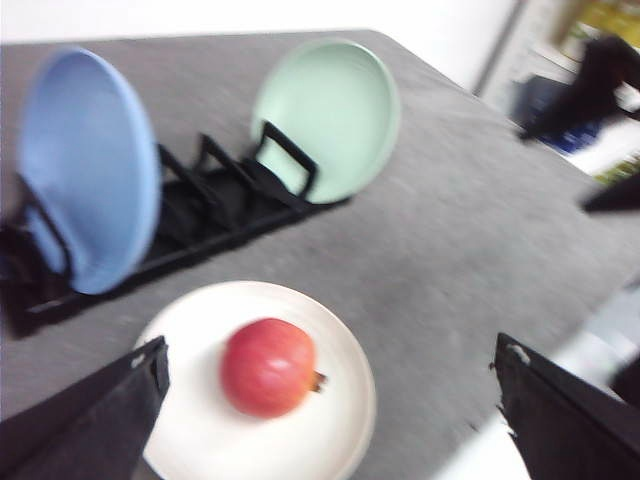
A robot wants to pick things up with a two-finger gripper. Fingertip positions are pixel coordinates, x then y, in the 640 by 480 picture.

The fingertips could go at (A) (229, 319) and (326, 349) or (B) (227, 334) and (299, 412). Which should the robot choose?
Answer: B

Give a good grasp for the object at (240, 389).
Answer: [[215, 351], [318, 384]]

